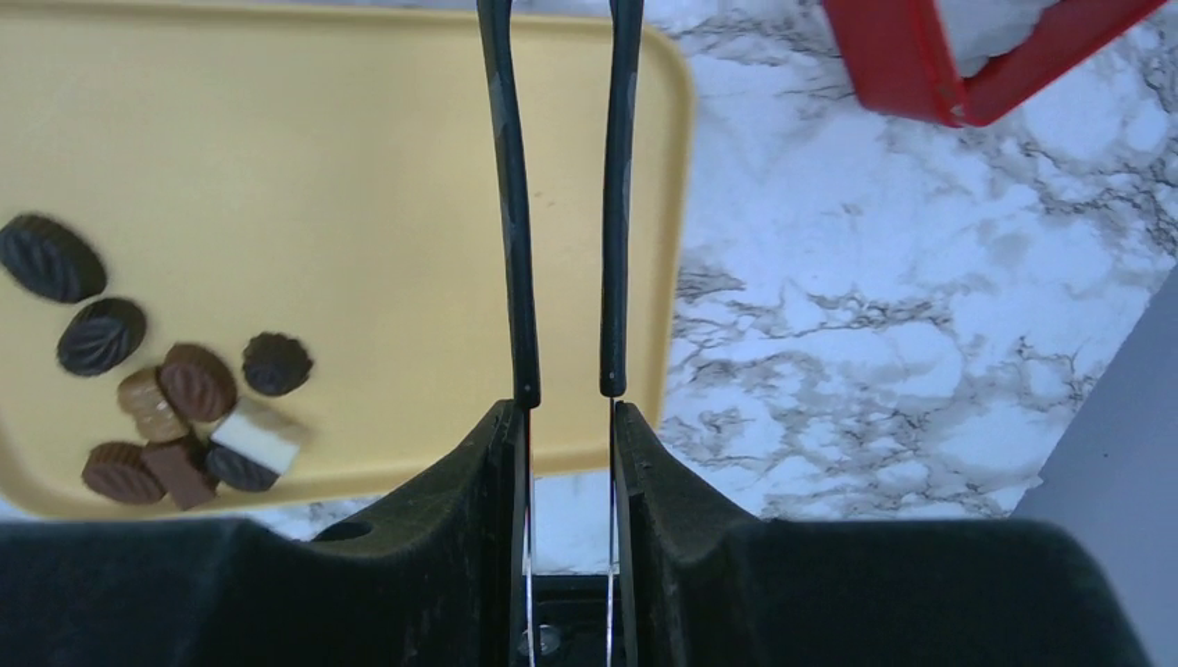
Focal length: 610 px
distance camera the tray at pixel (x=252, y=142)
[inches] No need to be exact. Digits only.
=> 9
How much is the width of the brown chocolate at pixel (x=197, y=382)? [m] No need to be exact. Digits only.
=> 0.03
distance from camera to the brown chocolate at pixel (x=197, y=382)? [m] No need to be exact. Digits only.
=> 0.26
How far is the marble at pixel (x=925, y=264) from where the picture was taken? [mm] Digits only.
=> 335
